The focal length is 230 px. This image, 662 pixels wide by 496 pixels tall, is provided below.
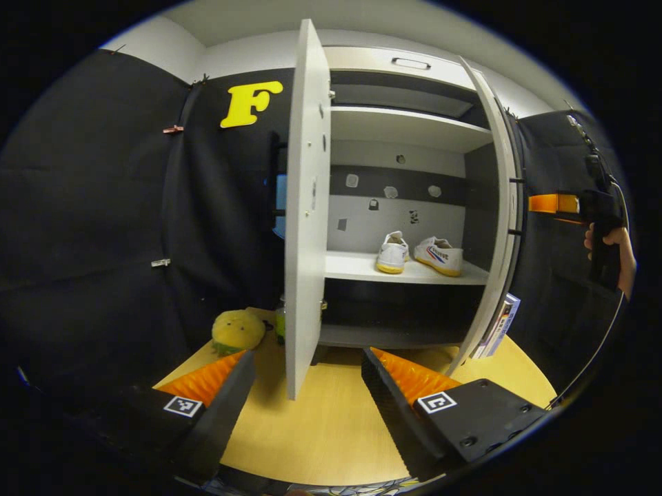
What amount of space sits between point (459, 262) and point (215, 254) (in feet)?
3.029

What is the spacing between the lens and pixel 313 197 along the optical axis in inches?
11.60

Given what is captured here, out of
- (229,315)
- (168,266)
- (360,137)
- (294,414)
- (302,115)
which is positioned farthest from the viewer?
(168,266)

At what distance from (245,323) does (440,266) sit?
1.853 ft

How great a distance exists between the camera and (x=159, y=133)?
617 millimetres

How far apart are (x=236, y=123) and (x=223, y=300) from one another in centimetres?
93.2

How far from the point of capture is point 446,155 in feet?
2.195

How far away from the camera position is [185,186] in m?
0.788

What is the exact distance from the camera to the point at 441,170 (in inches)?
27.00

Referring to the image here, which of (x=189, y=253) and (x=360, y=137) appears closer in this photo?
(x=360, y=137)

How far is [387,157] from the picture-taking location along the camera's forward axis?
699mm

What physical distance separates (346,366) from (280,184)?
76.1 centimetres

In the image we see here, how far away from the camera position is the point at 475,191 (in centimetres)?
60.4

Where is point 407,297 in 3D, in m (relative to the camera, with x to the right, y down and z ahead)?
(0.286, 0.205, 0.759)

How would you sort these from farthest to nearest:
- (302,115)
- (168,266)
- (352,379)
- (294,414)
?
(168,266) > (352,379) > (294,414) > (302,115)

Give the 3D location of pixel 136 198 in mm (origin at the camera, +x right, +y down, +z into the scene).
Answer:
(-750, -229, 594)

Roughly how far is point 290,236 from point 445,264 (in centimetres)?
42.1

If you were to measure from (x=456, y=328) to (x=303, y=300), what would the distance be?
53.7 centimetres

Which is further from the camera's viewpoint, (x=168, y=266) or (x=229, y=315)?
(x=168, y=266)

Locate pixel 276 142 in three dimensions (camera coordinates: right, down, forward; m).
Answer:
(-0.208, -0.492, 0.785)

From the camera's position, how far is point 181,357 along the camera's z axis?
818 millimetres

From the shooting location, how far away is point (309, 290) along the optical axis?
0.319 m

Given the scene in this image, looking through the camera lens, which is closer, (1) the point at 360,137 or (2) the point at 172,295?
(1) the point at 360,137
